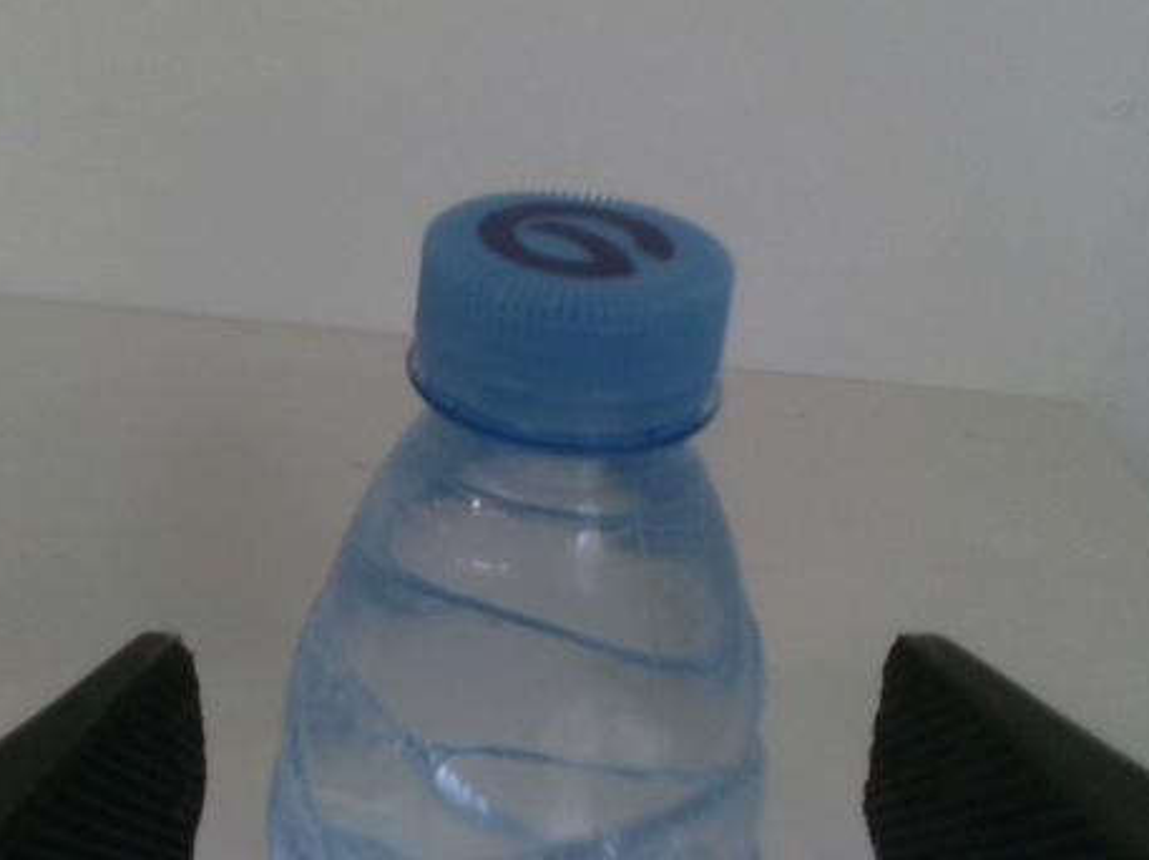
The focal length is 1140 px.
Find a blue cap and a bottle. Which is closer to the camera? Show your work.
Blue cap: pixel (574, 282), depth: about 42.7 cm
Bottle: pixel (514, 569), depth: about 32.9 cm
Depths: 32.9 < 42.7
Answer: bottle
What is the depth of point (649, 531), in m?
0.350
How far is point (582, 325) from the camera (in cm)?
43.0
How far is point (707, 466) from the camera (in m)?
0.383
